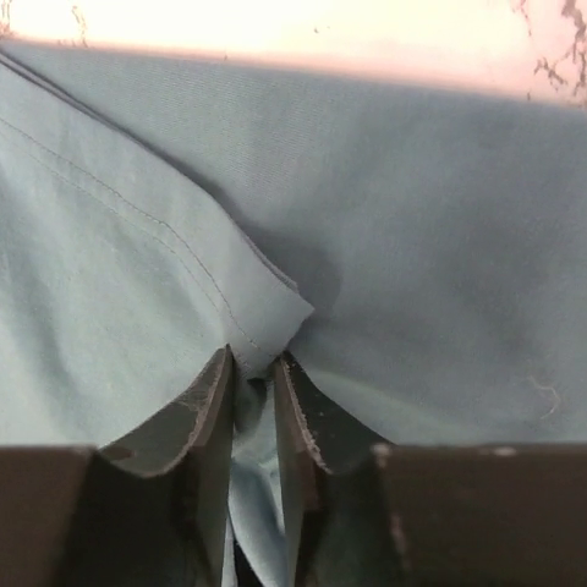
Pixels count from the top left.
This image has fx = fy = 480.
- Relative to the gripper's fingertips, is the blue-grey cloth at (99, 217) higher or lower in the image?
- In the image, the blue-grey cloth at (99, 217) appears higher than the gripper's fingertips.
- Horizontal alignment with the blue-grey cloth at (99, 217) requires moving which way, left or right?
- left
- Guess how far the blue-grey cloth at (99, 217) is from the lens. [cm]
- Depth: 16.9 centimetres.
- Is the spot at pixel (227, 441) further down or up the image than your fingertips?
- The spot at pixel (227, 441) is further down in the image.
